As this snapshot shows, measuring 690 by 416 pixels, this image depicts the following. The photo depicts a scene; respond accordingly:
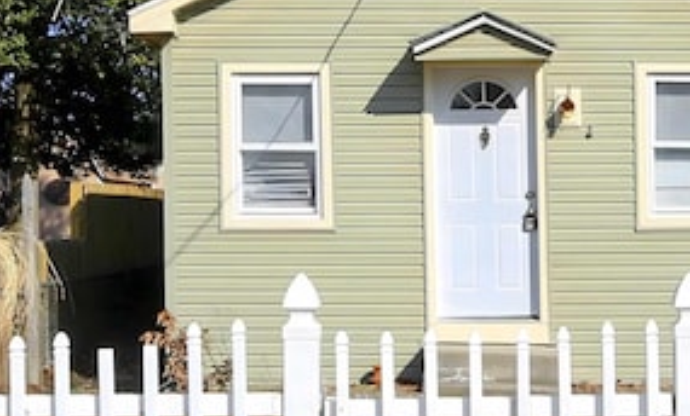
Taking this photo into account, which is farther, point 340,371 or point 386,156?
point 386,156

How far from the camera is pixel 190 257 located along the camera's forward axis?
11706 millimetres

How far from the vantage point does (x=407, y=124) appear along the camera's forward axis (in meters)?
11.5

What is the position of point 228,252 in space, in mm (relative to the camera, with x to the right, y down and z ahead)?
(-1012, 395, 11649)

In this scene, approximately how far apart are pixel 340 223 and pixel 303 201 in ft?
1.29

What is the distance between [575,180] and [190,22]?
144 inches

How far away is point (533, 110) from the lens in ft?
37.5

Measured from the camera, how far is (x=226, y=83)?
38.1 feet

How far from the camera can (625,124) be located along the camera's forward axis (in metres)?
11.3

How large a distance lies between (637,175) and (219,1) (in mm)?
3990

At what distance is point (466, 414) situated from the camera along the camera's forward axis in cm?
440

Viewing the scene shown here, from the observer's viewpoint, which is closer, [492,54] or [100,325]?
[492,54]

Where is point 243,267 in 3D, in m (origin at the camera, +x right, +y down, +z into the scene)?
(-0.89, 0.52, 11.64)

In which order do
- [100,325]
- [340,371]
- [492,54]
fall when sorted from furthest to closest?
[100,325]
[492,54]
[340,371]

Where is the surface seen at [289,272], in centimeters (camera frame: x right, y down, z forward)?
(-48, 57, 1162)

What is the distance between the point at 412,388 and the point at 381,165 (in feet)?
6.48

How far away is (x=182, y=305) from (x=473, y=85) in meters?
3.23

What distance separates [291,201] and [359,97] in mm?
1108

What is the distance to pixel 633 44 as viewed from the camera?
11.3 m

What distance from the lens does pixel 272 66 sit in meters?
11.6

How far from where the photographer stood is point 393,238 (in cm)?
1153

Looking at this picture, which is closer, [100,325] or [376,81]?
[376,81]

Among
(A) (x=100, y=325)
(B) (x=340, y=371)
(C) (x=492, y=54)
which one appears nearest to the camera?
(B) (x=340, y=371)
